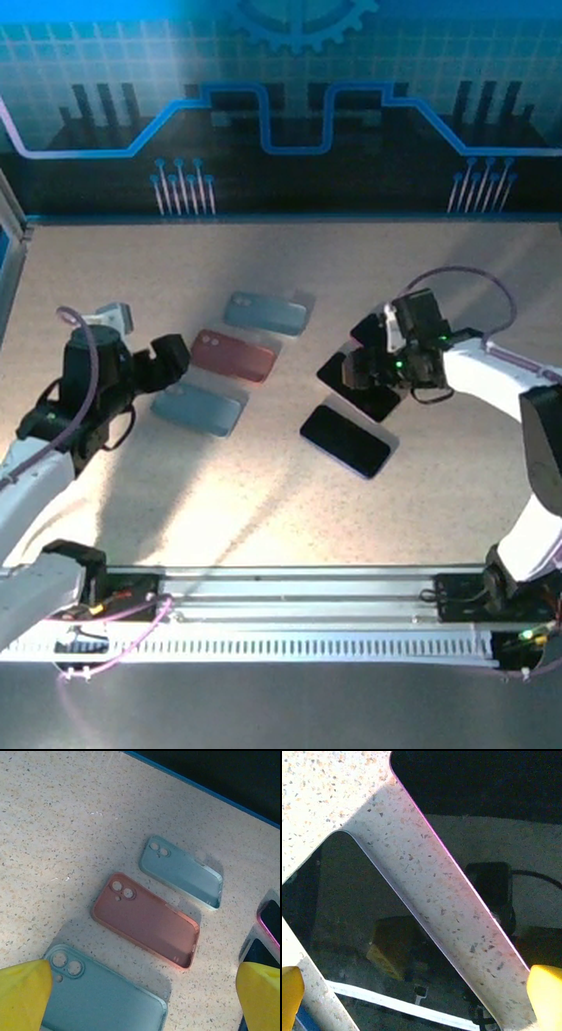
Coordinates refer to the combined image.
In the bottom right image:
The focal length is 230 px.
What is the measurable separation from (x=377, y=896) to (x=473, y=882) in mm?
52

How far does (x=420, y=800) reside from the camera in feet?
0.395

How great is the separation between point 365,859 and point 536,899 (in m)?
0.090

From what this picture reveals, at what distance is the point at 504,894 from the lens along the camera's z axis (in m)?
0.111

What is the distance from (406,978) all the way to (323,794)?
4.94 inches

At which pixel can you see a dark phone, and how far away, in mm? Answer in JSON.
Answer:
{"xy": [381, 943], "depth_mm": 127}

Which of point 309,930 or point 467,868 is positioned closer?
point 467,868

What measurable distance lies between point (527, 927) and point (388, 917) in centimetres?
7.0

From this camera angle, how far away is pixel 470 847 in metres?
0.115

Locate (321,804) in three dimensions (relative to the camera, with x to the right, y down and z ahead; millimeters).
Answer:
(-65, -56, 145)

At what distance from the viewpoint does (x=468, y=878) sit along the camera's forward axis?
116 millimetres

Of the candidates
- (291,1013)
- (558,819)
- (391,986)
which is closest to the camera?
(291,1013)

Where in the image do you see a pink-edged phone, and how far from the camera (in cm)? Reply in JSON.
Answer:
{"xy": [515, 868], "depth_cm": 11.0}

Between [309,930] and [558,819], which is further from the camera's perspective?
[309,930]

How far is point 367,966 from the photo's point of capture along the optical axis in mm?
129

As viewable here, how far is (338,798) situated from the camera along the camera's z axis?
0.466 feet

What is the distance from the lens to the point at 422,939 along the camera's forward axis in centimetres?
12.2

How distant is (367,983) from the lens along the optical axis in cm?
13.0

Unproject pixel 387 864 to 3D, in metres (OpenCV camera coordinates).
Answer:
(-0.020, -0.016, 0.134)
